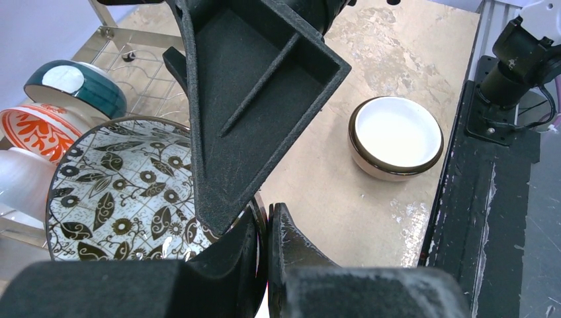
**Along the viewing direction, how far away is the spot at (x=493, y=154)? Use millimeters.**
roughly 440 mm

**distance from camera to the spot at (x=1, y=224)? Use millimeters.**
roughly 387 mm

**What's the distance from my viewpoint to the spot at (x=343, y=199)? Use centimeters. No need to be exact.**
roughly 41 cm

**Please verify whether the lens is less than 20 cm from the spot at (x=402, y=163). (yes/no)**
no

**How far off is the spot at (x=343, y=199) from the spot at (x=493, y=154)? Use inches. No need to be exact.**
roughly 10 in

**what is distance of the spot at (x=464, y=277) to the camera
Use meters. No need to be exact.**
roughly 0.35 m

